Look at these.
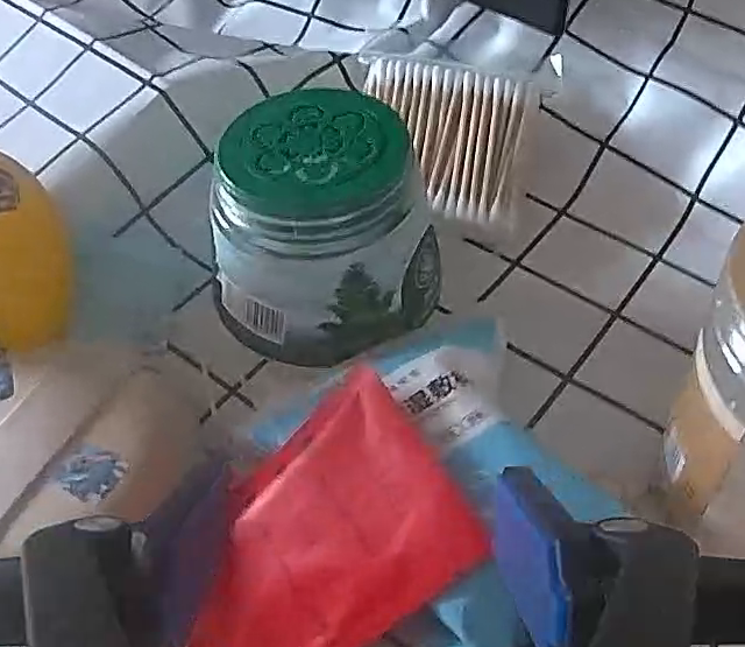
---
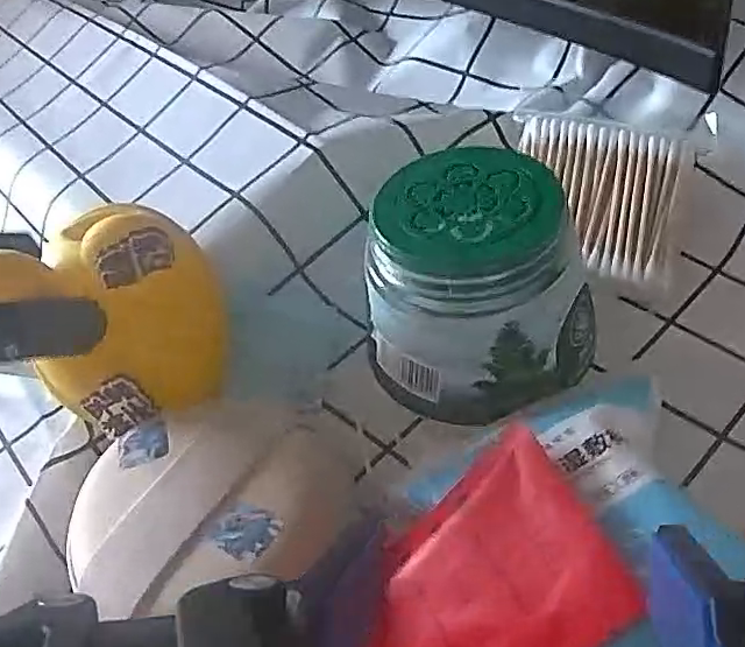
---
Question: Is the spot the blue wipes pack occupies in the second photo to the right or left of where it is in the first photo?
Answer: right

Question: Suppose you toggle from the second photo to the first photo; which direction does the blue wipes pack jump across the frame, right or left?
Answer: left

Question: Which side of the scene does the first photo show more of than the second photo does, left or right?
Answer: right

